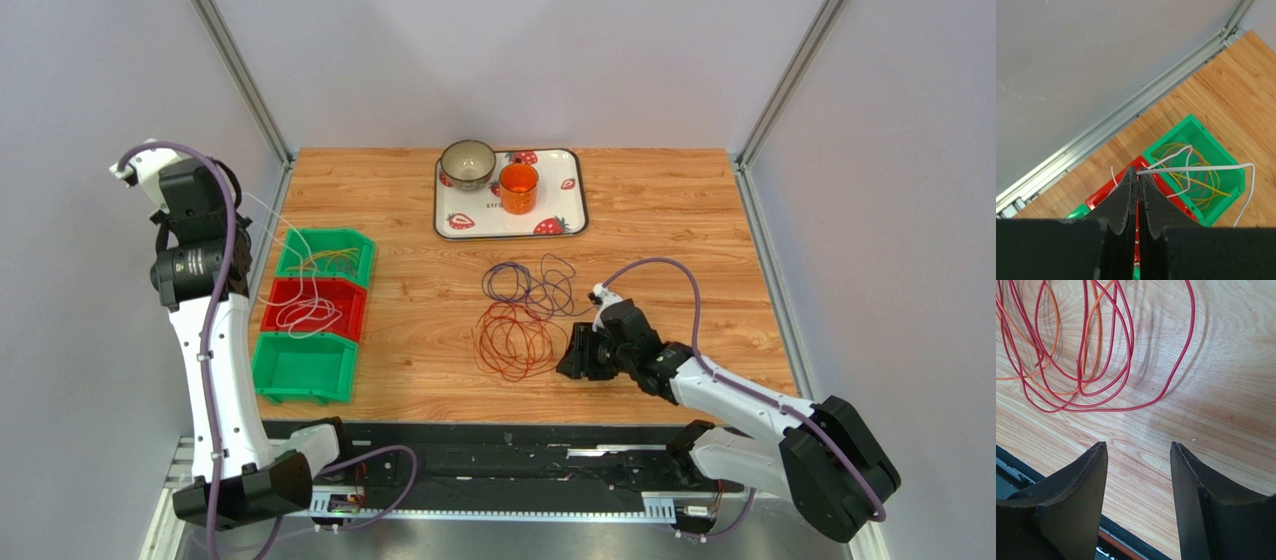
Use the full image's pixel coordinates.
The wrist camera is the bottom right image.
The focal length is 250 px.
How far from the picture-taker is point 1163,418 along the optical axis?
0.165 m

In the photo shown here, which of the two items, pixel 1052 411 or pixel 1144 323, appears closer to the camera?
pixel 1144 323

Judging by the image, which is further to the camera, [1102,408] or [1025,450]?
[1025,450]

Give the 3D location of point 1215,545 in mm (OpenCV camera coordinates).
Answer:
(20, 32, 63)

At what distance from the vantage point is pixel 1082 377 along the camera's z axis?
0.191 meters

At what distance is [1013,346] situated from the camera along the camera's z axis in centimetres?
21.5

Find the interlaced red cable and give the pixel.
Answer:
(1097, 407)

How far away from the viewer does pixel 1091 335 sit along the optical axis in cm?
17.7

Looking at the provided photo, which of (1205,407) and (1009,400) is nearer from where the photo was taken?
(1205,407)

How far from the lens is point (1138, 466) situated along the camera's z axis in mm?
187

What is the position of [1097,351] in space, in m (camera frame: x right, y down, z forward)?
(-0.027, -0.048, 0.175)

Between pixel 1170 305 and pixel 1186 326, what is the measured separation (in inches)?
0.62

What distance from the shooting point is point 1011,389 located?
0.241 m

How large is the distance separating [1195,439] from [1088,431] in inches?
3.51

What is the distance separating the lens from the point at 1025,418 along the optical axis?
0.242 m

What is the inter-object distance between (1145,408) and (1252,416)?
6.7 centimetres

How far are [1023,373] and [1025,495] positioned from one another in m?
0.182

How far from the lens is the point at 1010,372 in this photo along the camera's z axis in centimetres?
23.5
